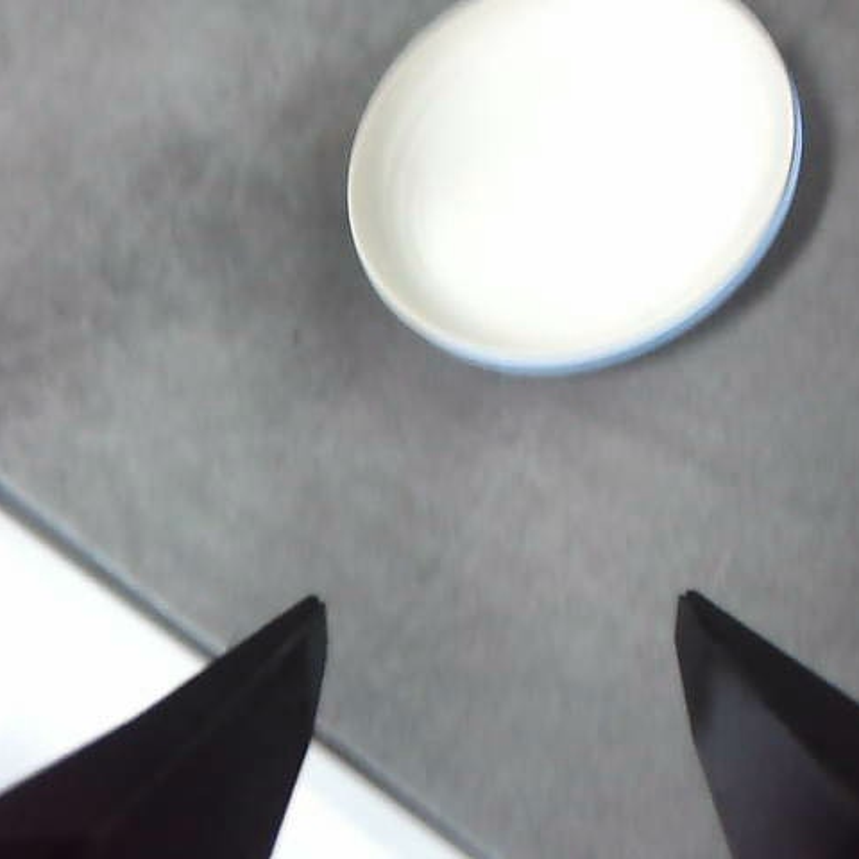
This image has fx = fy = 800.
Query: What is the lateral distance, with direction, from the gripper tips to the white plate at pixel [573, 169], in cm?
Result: About 3.6 cm to the right.
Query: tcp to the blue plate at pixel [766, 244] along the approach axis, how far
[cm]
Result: The blue plate at pixel [766, 244] is 22.3 cm ahead.
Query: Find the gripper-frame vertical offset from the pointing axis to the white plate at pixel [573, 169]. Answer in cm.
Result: For the arm to point straight at the white plate at pixel [573, 169], its up/down shift in the gripper frame is 4.7 cm up.
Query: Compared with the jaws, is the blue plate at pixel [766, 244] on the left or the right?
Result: Pretty sure it's right.
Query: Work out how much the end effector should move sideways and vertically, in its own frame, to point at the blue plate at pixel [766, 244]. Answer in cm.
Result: The in-plane displacement from the gripper axis to the blue plate at pixel [766, 244] amounts to 10.7 cm to the right and 2.3 cm up.
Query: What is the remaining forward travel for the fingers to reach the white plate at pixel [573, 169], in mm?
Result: Roughly 300 mm ahead of the tips.
